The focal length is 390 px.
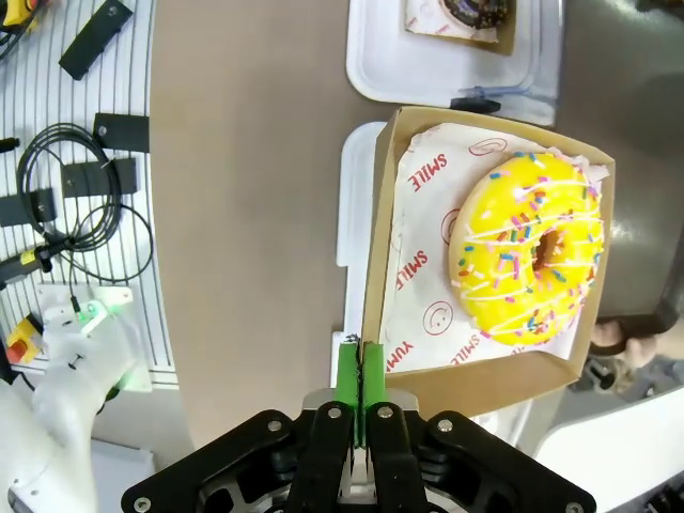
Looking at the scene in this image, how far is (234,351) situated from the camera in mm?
545

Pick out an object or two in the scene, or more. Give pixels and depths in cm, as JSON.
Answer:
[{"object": "yellow donut", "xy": [526, 249], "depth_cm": 15.2}]

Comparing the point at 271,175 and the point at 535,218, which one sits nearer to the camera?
the point at 535,218

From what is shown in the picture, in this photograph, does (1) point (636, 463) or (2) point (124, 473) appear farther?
(2) point (124, 473)

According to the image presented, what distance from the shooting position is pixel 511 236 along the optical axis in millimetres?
149

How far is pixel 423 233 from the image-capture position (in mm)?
161

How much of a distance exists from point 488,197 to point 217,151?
0.385 meters

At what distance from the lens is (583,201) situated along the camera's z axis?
157 millimetres

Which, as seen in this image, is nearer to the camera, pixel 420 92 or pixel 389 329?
pixel 389 329

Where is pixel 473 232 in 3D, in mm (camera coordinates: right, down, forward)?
(53, -14, 150)

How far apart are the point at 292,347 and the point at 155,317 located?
1.000 ft

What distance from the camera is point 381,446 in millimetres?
89

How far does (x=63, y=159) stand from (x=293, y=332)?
0.508 meters

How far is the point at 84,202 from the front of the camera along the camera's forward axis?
57.0cm

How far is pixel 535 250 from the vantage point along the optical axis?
0.167 metres

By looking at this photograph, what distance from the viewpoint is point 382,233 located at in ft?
0.493

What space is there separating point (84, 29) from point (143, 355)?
62.3 cm

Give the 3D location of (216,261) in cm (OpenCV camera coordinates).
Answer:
(-16.8, -0.6, 49.6)
